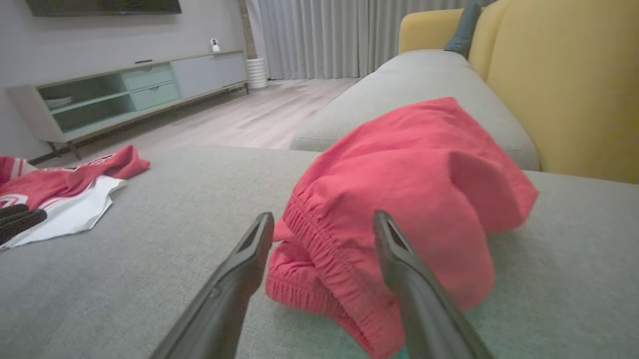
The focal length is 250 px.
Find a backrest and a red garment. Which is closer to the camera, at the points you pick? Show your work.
Backrest: pixel (562, 78), depth: about 45.9 cm
Red garment: pixel (418, 166), depth: about 13.2 cm
Depths: 13.2 < 45.9
Answer: red garment
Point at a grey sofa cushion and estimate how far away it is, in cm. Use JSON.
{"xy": [101, 285], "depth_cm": 20.8}
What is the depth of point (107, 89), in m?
1.770
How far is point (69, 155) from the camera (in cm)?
169.4
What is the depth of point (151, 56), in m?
2.248
